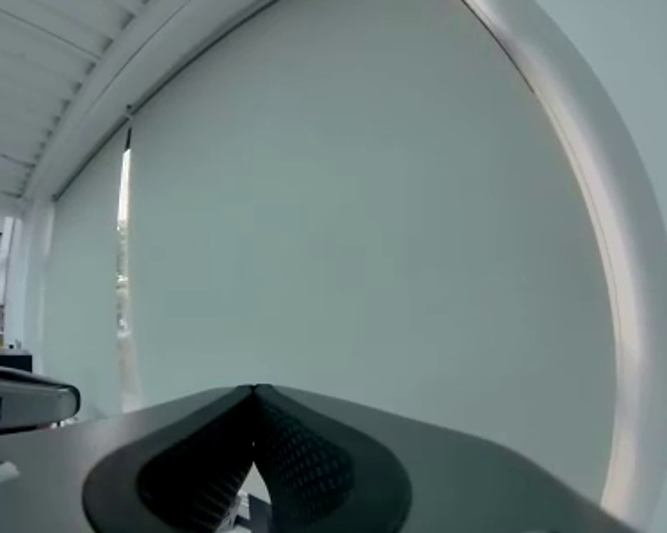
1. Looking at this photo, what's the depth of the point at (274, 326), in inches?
28.0 inches.
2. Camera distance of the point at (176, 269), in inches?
35.2 inches.
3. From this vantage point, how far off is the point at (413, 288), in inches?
23.3 inches.
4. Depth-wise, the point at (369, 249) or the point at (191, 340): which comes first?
The point at (369, 249).
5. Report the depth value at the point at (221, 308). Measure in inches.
31.2 inches.
